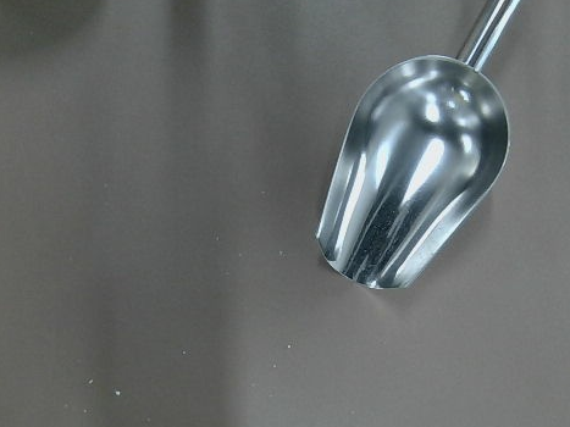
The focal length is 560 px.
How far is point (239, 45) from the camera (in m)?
0.383
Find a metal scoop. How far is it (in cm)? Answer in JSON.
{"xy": [426, 143], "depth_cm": 35.9}
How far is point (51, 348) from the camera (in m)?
0.378
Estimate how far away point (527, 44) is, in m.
0.389
